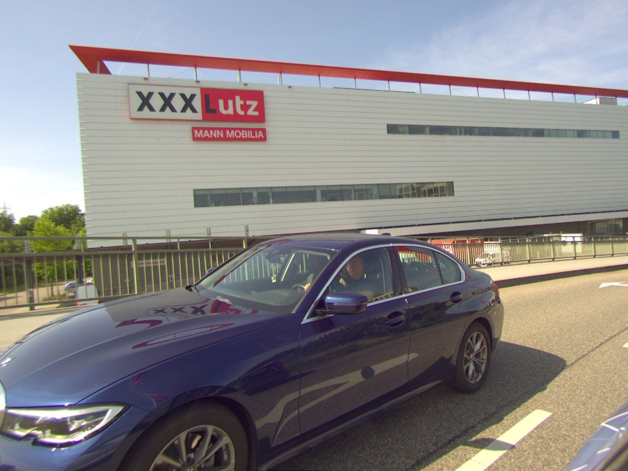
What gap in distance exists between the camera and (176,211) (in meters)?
51.6

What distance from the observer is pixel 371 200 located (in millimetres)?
62134

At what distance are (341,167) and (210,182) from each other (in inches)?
793

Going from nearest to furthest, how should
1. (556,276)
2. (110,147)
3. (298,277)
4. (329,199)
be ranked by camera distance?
(298,277) < (556,276) < (110,147) < (329,199)

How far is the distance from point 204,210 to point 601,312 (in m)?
49.9

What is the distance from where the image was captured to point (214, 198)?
53480 mm

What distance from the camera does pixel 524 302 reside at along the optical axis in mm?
8384

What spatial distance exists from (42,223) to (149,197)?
14525mm

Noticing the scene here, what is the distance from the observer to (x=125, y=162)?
162ft

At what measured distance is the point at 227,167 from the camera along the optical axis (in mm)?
54071

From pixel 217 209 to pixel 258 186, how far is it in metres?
6.64

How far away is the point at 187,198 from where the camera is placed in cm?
5209

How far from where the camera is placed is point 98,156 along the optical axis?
48.3 m

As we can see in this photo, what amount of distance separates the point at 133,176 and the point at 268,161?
18.2m

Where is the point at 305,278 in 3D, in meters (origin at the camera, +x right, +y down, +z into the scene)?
(-0.10, 0.45, 4.33)

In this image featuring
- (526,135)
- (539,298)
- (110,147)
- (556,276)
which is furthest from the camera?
(526,135)

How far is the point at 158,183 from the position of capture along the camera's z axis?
2000 inches

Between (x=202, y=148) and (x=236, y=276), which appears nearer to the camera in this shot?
(x=236, y=276)

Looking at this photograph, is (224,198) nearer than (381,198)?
Yes

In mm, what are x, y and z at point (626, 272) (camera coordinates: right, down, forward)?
(11589, 1325, 14937)

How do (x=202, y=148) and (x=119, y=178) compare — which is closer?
(x=119, y=178)

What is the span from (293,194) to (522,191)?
42.7 m

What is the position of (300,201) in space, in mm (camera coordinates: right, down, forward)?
(-2048, -4765, 57870)
